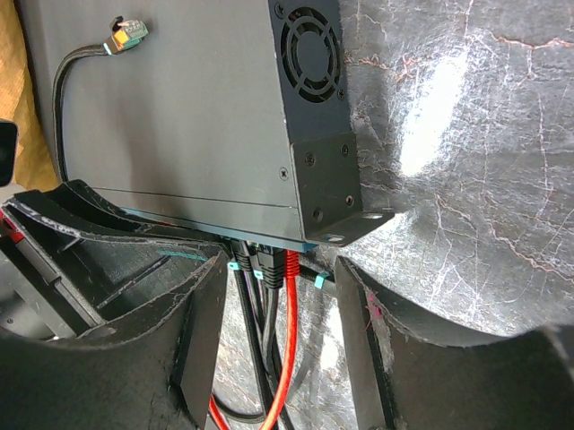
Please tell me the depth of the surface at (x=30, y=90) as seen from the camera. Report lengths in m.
Its depth is about 0.418 meters.
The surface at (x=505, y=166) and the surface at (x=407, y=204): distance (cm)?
Around 4.3 centimeters.
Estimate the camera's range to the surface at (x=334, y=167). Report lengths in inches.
Roughly 6.2 inches from the viewpoint.
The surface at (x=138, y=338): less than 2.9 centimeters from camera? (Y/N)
N
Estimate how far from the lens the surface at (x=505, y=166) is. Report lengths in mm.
Its depth is about 127 millimeters.
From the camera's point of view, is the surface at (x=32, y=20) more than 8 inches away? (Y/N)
Y
